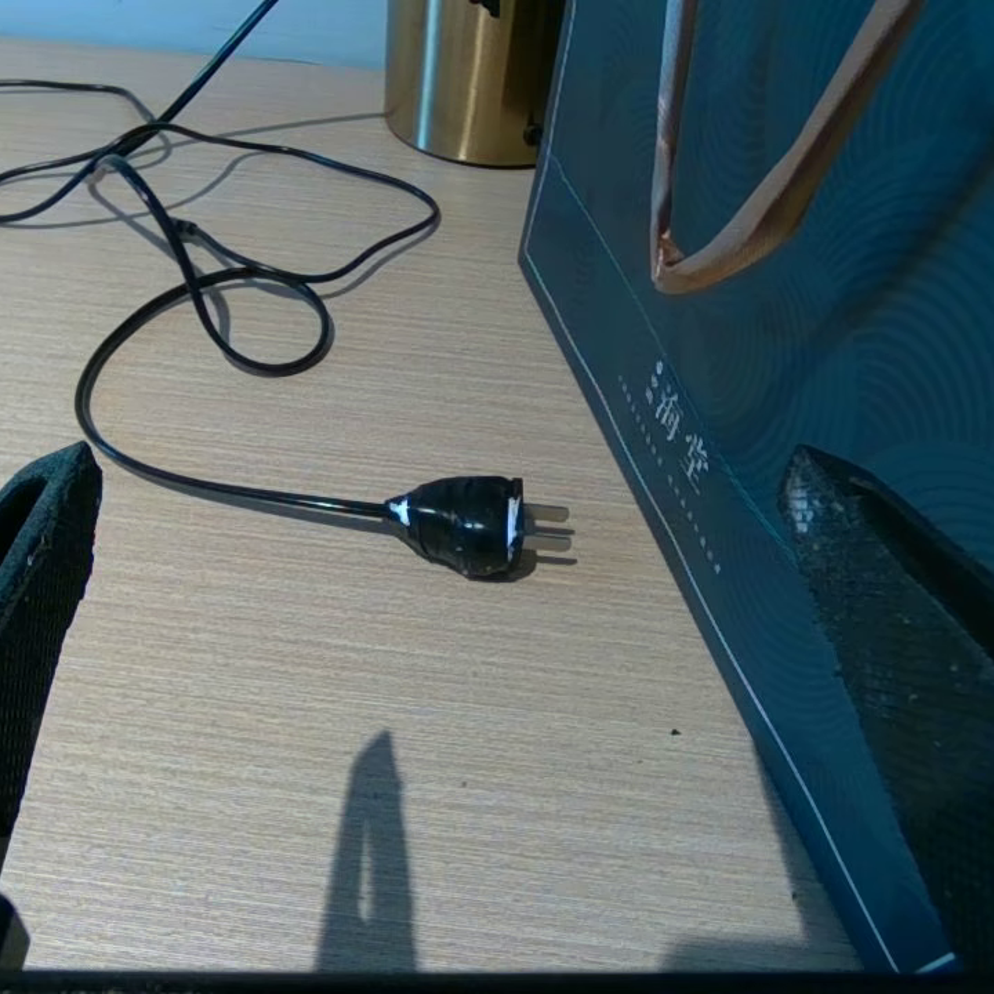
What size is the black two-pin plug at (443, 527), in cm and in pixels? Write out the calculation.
Physical size ≈ 4.5 cm
Edges: (395, 527), (533, 527)
Size in pixels = 533 - 395 = 138 px
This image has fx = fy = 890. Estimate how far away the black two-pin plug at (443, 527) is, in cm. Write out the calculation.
Distance = focal length * physical size / size in pixels = 890 * 4.5 / 138 = 29.0 cm
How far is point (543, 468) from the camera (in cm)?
33.8
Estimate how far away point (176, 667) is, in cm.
26.6
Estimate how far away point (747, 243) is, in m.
0.18
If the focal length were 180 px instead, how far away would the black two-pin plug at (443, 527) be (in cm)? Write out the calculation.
Distance = focal length * physical size / size in pixels = 180 * 4.5 / 138 = 5.9 cm
